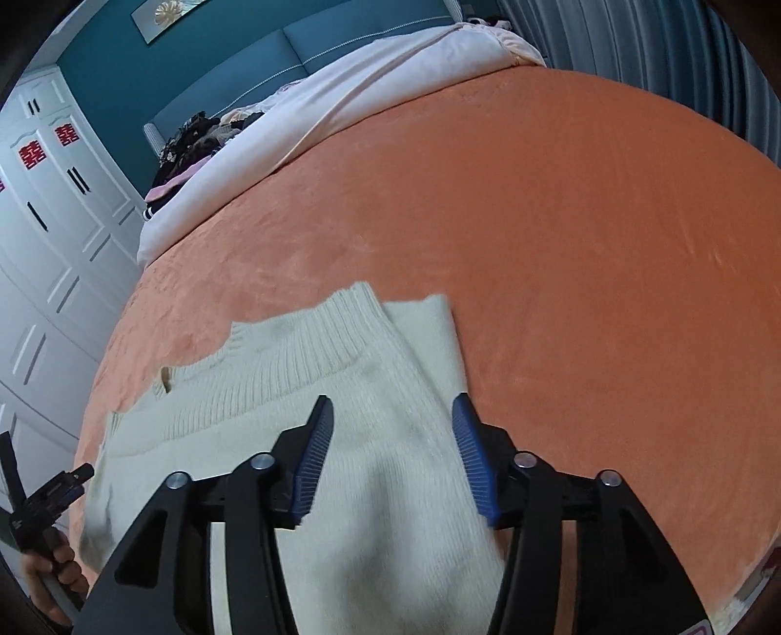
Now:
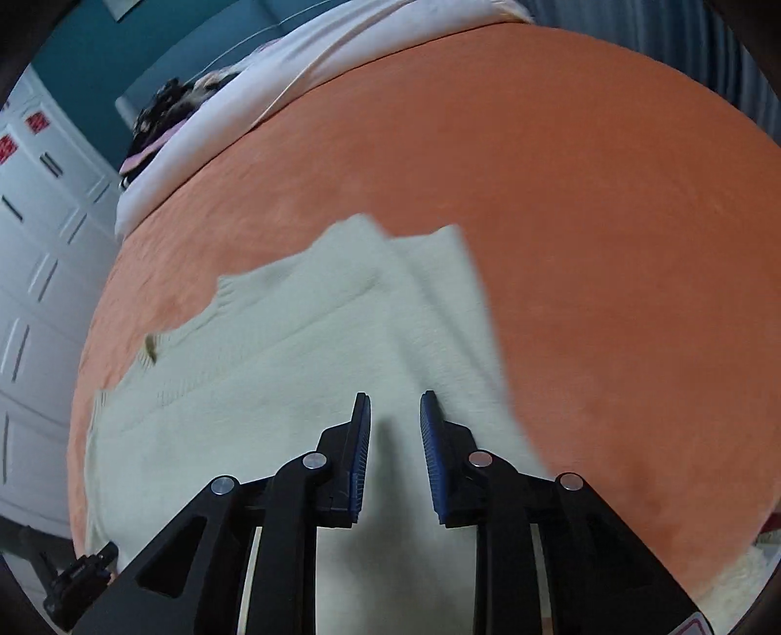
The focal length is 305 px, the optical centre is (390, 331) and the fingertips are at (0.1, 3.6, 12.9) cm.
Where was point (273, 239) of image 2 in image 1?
[284, 292]
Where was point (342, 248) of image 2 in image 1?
[345, 308]
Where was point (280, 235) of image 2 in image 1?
[291, 289]
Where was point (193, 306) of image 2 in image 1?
[208, 347]
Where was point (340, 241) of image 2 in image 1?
[344, 301]
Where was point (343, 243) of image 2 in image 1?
[346, 304]
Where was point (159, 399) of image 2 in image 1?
[170, 429]
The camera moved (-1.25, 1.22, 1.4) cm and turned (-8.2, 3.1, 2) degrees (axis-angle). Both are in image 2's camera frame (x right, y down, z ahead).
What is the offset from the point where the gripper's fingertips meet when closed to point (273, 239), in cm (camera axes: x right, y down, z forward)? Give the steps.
Same point in image 1: (284, 292)
Lens distortion: too large to triangulate
Depth ≈ 26.5 cm
Right of the camera ≈ -11.2 cm
Down from the camera ≈ -8.7 cm
Offset = (right, down, depth) - fingertips = (-11.2, -8.7, 26.5) - (0.1, 3.6, 12.9) = (-11.3, -12.3, 13.6) cm
Is that point where the fingertips would close? no
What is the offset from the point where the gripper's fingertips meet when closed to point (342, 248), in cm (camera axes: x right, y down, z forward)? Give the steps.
Same point in image 1: (345, 308)
Lens distortion: too large to triangulate
Depth ≈ 20.7 cm
Right of the camera ≈ -3.4 cm
Down from the camera ≈ -5.8 cm
Offset = (right, down, depth) - fingertips = (-3.4, -5.8, 20.7) - (0.1, 3.6, 12.9) = (-3.5, -9.4, 7.8) cm
Is that point where the fingertips would close? no
